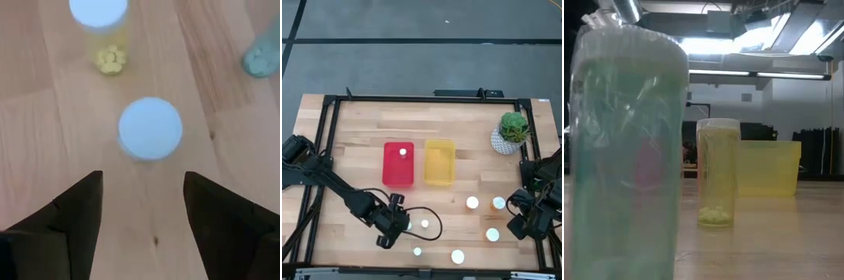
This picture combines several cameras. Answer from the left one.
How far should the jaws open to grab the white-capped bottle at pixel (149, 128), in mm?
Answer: 26 millimeters
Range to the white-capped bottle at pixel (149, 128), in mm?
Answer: 103 millimeters
